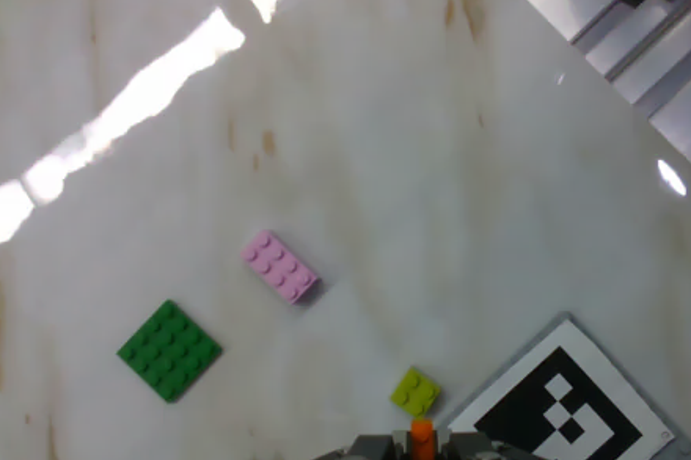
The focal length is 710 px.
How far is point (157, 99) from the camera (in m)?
0.32
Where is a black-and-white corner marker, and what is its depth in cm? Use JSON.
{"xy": [563, 408], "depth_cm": 30.1}
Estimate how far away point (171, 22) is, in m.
0.32
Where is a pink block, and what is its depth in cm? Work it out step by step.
Position in the image: (266, 255)
Edge pixels: (253, 242), (304, 291)
Apparent size = √((304 − 253)² + (291 − 242)²) = 71 px
True size ≈ 3.0 cm
Distance from the camera = focal length × true size ÷ apparent size = 710 × 3.0 ÷ 71 = 30.0 cm
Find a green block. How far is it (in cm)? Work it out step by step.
Position in the image: (168, 350)
Edge pixels: (143, 326), (197, 378)
Apparent size = √((197 − 143)² + (378 − 326)²) = 75 px
True size ≈ 3.3 cm
Distance from the camera = focal length × true size ÷ apparent size = 710 × 3.3 ÷ 75 = 31.2 cm
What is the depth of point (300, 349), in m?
0.31
